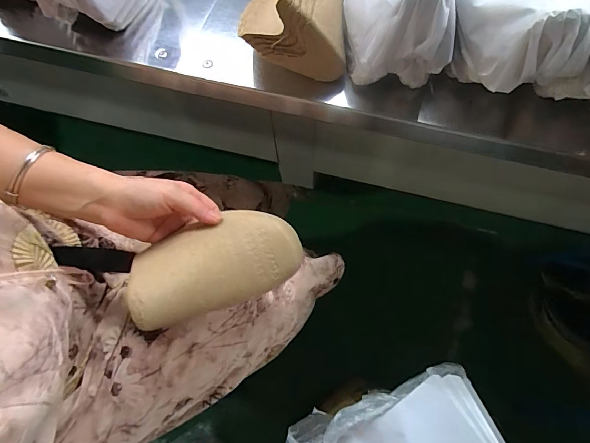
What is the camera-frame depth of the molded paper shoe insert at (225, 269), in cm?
38.4
